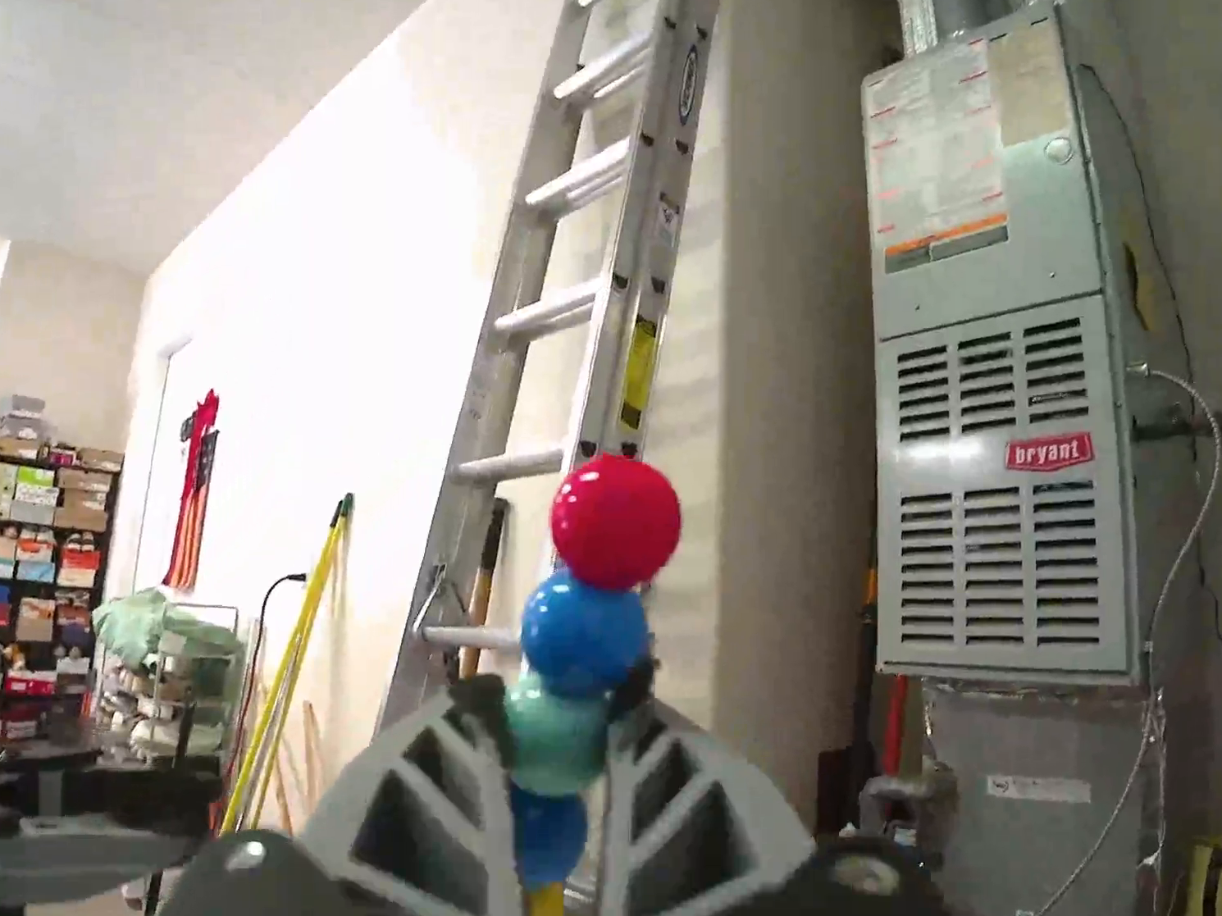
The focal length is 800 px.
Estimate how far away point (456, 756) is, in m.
0.09
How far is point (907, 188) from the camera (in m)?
1.24
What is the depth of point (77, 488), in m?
4.83
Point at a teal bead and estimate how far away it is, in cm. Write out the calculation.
Pixel: (559, 735)
Endpoints: (556, 694), (556, 796)
Size in the image = 796 - 694 = 102 px
True size: about 1.4 cm
Depth = focal length * true size / size in the image = 800 * 1.4 / 102 = 11.0 cm
